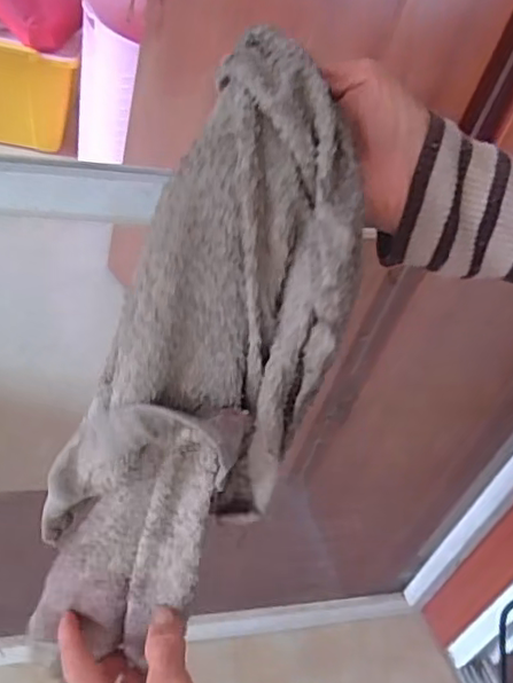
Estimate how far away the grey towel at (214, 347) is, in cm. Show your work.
Edge pixels: (295, 43), (47, 662)
True size ≈ 32.5 cm
Size in pixels = √((295 − 47)² + (662 − 43)²) = 667 px
Focal length ≈ 670 px
Depth = focal length × true size / size in pixels = 670 × 32.5 / 667 = 32.6 cm
